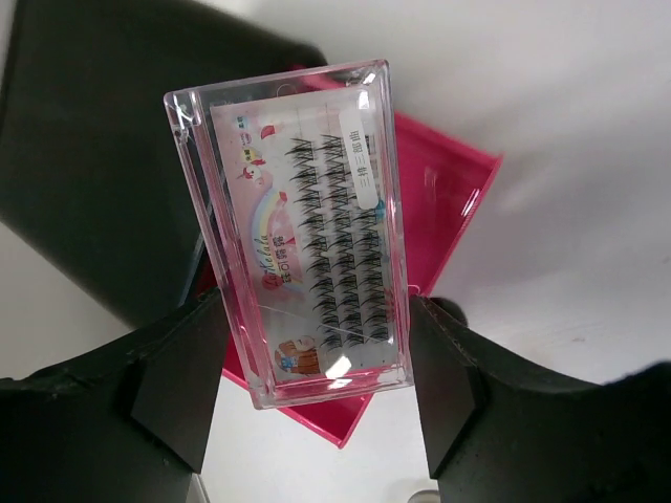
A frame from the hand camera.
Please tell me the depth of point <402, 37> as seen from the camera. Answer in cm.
I'd estimate 32.9 centimetres.

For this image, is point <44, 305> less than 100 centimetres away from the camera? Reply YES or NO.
YES

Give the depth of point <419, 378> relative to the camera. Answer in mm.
Around 126 millimetres.

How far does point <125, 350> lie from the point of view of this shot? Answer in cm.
Close to 8.8 centimetres.

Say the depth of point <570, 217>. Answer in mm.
Roughly 293 millimetres.

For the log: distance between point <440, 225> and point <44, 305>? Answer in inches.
I get 17.9 inches.

